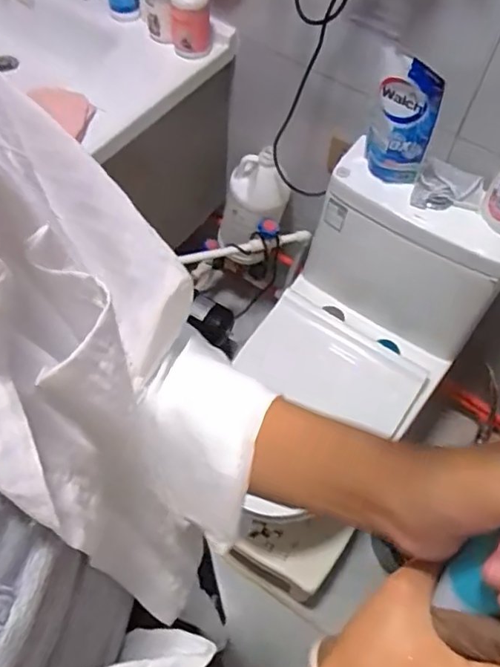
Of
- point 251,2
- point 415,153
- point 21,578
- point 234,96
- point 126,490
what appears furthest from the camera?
point 234,96

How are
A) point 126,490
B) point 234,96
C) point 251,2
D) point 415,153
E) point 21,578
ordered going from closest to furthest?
point 21,578 → point 126,490 → point 415,153 → point 251,2 → point 234,96

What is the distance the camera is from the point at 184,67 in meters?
1.240

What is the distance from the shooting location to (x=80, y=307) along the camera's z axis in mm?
270

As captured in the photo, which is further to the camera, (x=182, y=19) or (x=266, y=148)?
(x=266, y=148)

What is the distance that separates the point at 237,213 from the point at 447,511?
1.228 metres

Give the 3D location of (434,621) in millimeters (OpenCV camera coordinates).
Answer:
(89, 139, 284)

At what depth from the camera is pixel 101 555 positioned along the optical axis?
349 mm

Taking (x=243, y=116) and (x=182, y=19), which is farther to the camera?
(x=243, y=116)

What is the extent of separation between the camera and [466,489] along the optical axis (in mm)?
238

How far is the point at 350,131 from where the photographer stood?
48.07 inches

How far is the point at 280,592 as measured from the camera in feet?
4.562

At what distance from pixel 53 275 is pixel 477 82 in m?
0.978

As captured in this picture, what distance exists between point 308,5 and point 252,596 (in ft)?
4.195

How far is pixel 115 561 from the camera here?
0.359 m

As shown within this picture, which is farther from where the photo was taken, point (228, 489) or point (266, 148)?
point (266, 148)

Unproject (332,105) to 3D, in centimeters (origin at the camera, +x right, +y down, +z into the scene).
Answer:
(17.6, -48.4, 121.5)

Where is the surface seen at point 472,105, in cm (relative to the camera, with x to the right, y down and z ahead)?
(40.7, -41.5, 103.9)

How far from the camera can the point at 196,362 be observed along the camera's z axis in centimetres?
37.8

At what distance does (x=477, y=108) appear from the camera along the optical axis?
1.037 meters

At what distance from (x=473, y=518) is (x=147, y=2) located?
119.8cm

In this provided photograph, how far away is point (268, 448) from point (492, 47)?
2.958 feet

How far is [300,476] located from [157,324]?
124 millimetres
